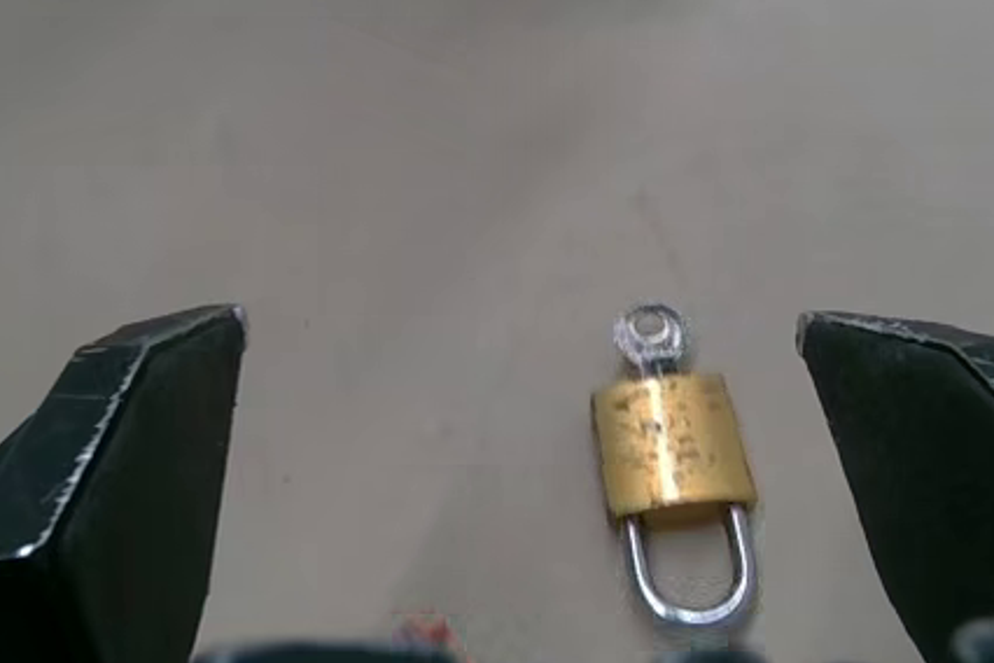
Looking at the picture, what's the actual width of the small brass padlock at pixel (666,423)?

I'd estimate 0.8 inches.

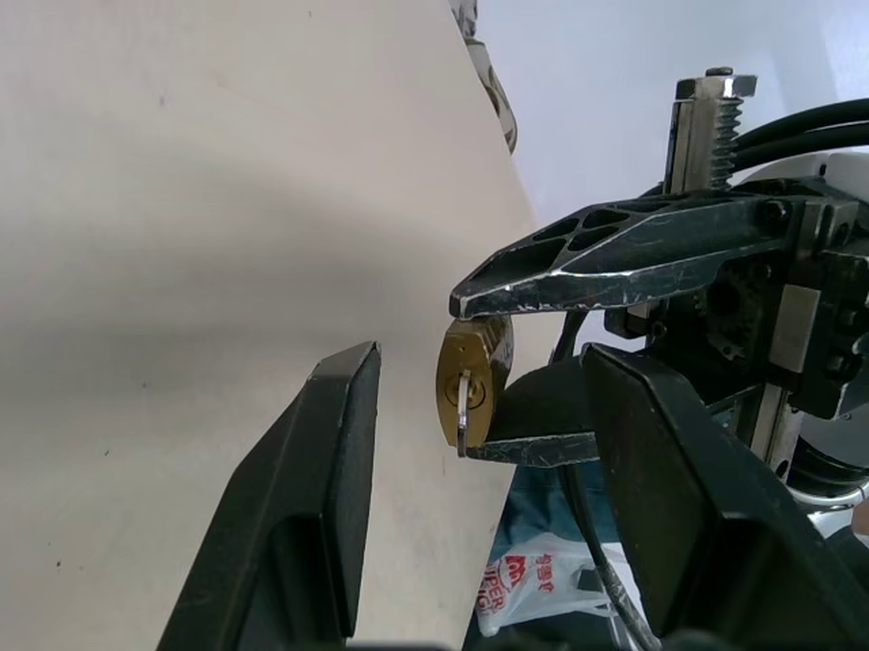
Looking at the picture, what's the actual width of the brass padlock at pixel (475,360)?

I'd estimate 0.5 inches.

